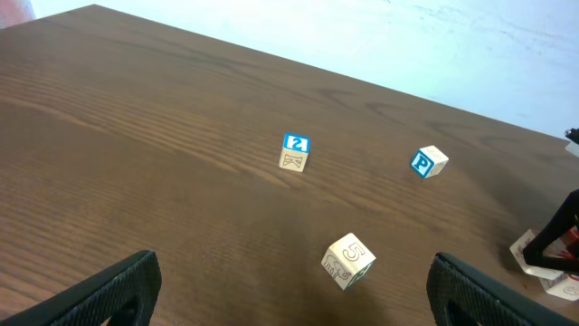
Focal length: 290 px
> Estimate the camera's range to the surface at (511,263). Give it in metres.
0.31m.
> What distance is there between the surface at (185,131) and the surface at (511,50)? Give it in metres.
0.58m.
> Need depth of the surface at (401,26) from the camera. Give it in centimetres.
54cm.
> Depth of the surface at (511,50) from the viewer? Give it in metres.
0.53m.
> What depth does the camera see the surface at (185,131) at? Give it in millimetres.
362mm.
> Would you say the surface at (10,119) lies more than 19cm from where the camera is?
Yes.
